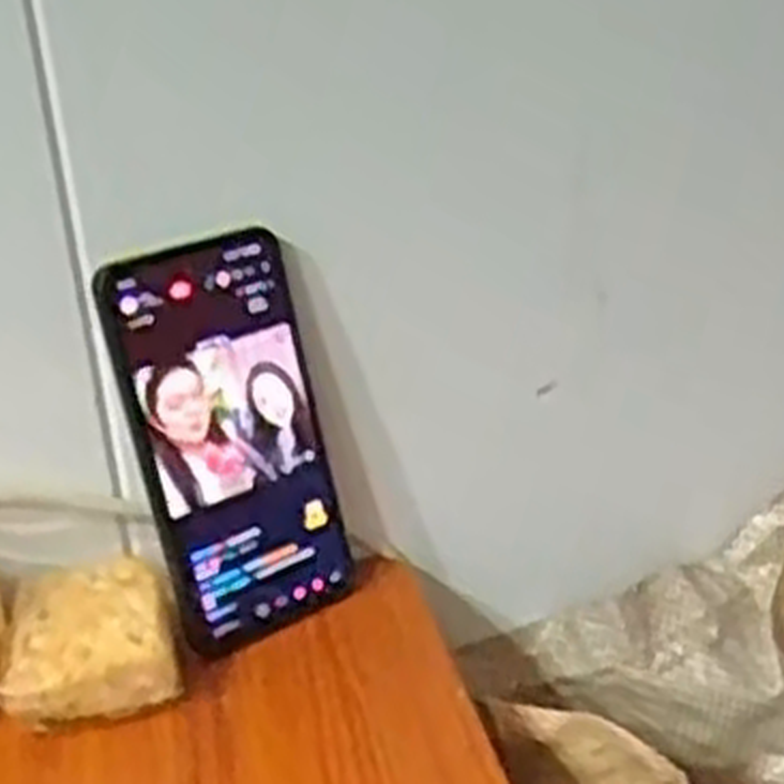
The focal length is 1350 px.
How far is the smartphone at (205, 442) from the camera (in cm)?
55.9
